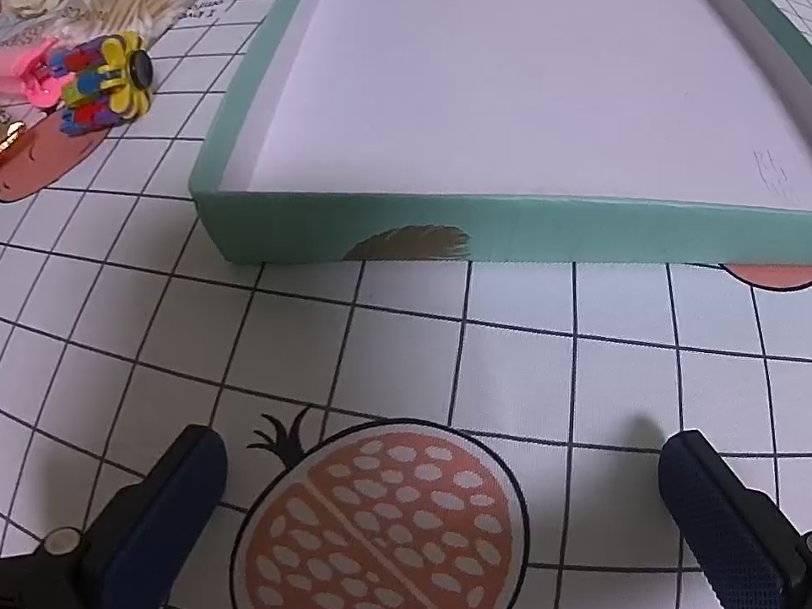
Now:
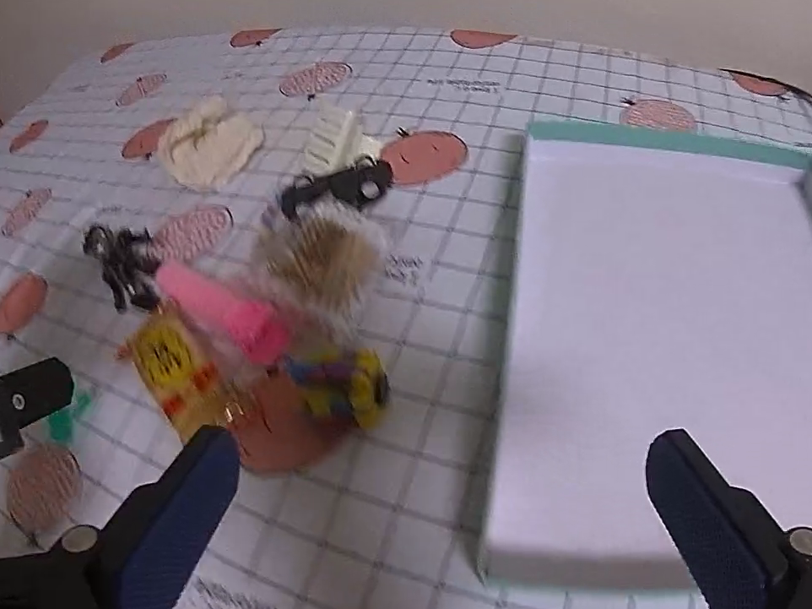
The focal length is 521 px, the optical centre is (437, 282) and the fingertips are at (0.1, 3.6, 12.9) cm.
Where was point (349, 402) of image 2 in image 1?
[99, 76]
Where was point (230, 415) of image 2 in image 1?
out of view
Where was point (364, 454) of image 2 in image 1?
[119, 150]
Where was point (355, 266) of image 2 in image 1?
out of view
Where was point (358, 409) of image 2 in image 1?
[110, 85]
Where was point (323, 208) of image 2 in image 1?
out of view
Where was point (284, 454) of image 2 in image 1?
[40, 177]
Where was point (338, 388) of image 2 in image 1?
[89, 65]
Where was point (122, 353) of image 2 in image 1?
out of view
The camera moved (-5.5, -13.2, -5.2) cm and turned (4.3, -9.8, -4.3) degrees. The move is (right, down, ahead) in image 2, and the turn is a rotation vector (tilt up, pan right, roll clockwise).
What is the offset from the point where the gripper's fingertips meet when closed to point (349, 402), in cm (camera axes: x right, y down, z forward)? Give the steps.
Same point in image 1: (99, 76)
Lens distortion: too large to triangulate
Estimated depth ~ 24.1 cm
Right of the camera ~ -4.2 cm
Down from the camera ~ 5.7 cm
Offset = (right, down, depth) - fingertips = (-4.2, 5.7, 24.1) - (0.1, 3.6, 12.9) = (-4.3, 2.1, 11.2) cm
Between the fingers? no
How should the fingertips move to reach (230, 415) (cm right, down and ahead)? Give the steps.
Same point in image 1: out of view, so can't triangulate
Estimated depth ~ 25.3 cm
Right of the camera ~ -10.9 cm
Down from the camera ~ 7.0 cm
Offset = (right, down, depth) - fingertips = (-10.9, 7.0, 25.3) - (0.1, 3.6, 12.9) = (-11.0, 3.4, 12.4) cm
Between the fingers? no
